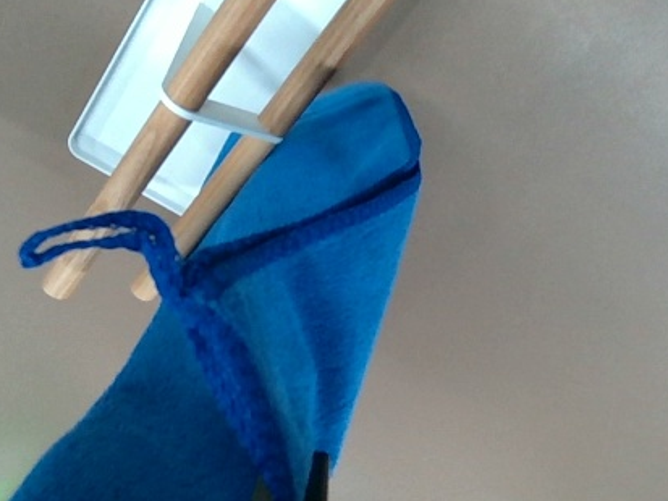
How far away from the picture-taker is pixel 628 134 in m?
0.418

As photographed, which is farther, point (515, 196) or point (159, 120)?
point (515, 196)

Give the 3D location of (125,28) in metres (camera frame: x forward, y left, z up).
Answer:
(0.358, 0.118, 0.126)

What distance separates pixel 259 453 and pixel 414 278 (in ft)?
1.115

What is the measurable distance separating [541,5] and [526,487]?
474 mm

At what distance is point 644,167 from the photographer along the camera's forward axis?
433mm

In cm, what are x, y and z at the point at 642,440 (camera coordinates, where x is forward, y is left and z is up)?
(60.3, -30.2, -18.6)

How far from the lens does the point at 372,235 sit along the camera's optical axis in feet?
0.693

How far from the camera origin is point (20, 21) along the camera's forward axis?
352mm

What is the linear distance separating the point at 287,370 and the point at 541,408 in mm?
452

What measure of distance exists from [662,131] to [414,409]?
0.298 metres

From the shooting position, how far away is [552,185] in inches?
17.14

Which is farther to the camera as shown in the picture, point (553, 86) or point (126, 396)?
point (553, 86)

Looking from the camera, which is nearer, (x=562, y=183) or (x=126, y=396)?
(x=126, y=396)

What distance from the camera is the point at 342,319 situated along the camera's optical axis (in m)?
0.200

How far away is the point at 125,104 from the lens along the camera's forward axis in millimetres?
379

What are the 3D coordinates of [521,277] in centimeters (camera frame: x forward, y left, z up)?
(47.9, -14.4, -2.1)

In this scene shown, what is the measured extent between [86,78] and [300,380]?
27.5cm

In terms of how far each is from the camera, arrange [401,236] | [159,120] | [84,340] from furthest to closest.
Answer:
[84,340]
[159,120]
[401,236]

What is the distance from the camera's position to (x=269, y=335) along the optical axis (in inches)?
6.91

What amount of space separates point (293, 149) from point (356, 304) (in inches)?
4.15

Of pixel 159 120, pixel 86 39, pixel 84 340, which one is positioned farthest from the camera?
pixel 84 340

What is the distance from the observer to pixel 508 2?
1.201 feet
